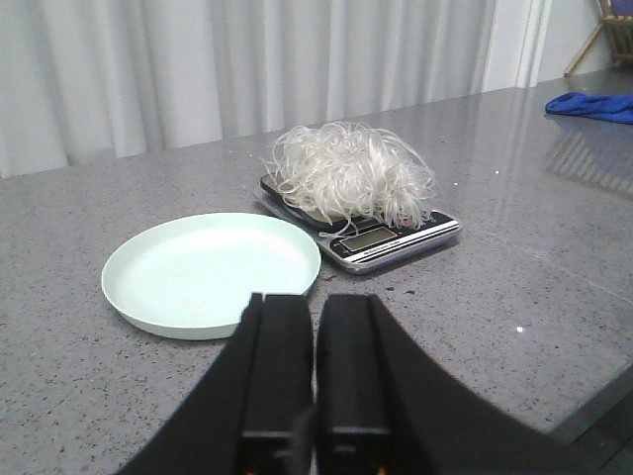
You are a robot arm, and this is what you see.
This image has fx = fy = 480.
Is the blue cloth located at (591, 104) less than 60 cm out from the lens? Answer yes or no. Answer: no
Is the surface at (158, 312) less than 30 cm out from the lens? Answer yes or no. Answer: no
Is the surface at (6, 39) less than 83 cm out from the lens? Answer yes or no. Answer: yes
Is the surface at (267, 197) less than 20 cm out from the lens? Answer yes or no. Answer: no
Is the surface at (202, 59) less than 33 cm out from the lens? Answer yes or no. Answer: no
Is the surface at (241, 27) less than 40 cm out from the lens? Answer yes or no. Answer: no
